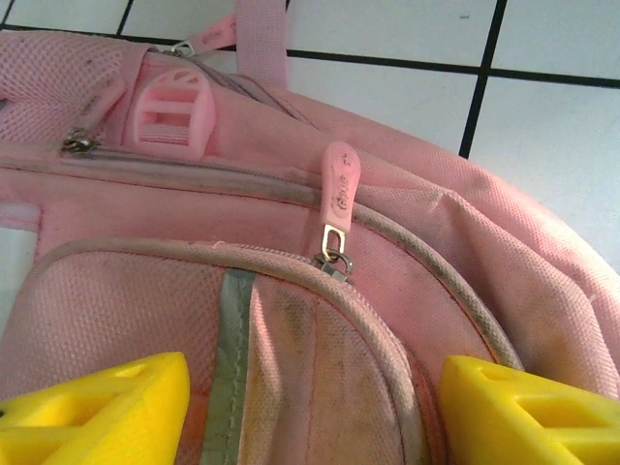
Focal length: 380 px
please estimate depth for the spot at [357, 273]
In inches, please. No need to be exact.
Somewhere near 5 inches.
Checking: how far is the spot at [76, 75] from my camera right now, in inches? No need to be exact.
Approximately 7 inches.
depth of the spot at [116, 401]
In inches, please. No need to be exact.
It's roughly 3 inches from the lens.
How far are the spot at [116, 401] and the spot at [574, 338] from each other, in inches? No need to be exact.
I get 4 inches.
